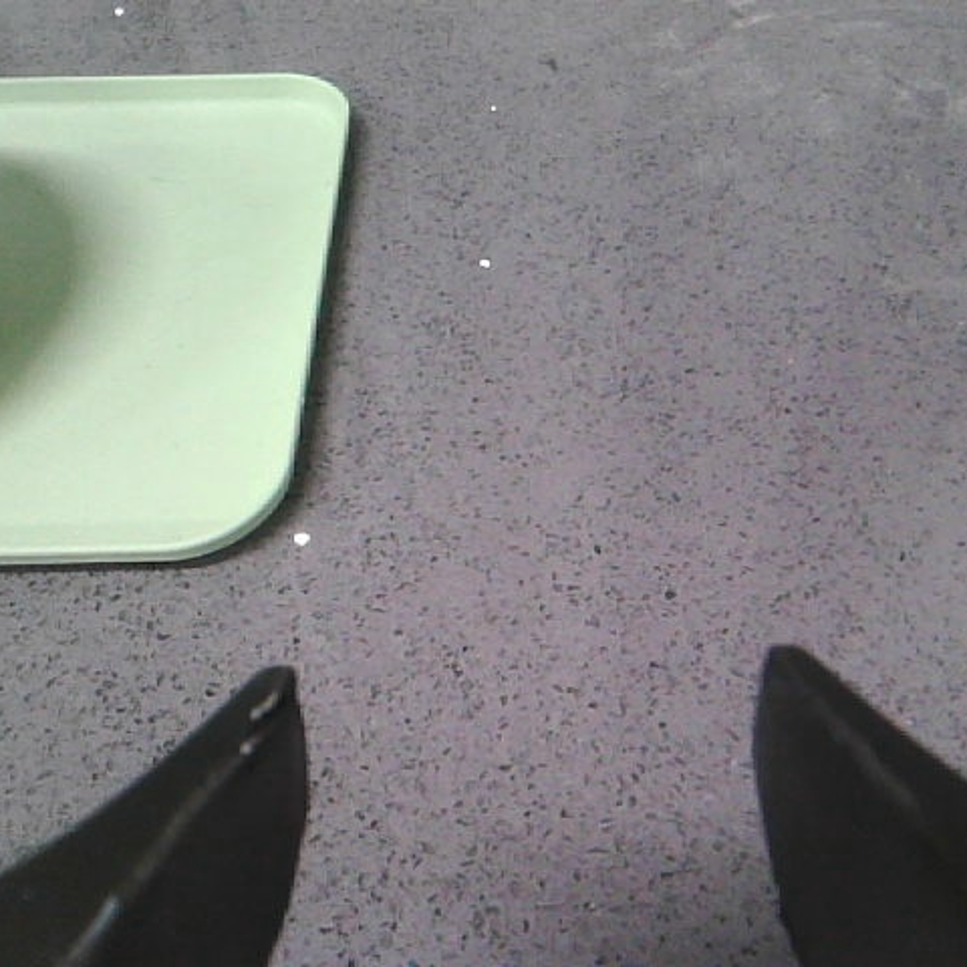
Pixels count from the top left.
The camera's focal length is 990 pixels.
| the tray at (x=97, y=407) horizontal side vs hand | left |
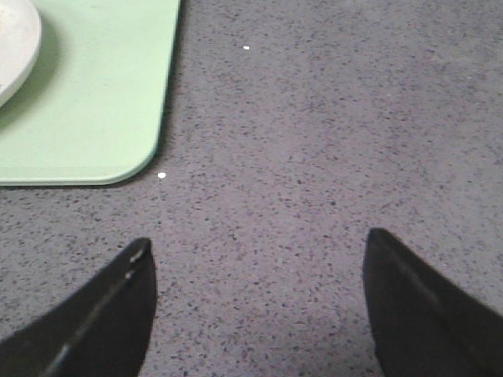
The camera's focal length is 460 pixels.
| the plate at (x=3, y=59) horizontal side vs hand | left |
